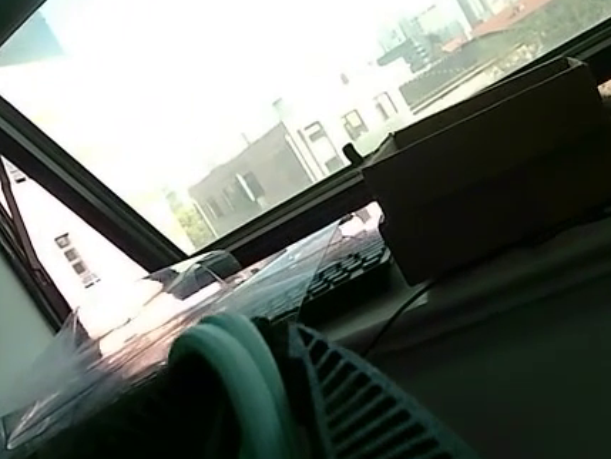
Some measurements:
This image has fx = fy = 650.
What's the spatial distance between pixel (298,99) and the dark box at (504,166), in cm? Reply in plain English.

About 47.1 centimeters, straight-line.

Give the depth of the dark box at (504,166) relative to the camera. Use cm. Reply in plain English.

Roughly 39.8 centimeters from the viewpoint.

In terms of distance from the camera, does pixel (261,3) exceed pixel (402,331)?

Yes

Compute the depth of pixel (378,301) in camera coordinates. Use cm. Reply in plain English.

Estimated at 47.1 centimeters.

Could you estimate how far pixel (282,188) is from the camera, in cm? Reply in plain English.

Pixel (282,188) sits about 90.4 centimeters away.

